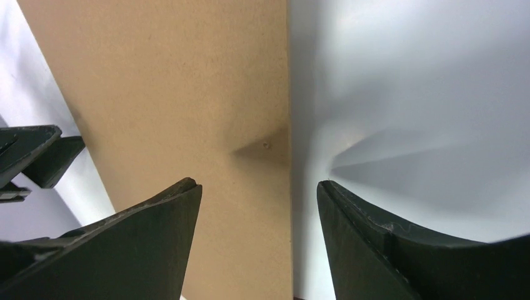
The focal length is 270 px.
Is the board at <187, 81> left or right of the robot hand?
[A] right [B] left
B
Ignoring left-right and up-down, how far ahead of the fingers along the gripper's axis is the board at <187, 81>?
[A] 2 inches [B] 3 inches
B
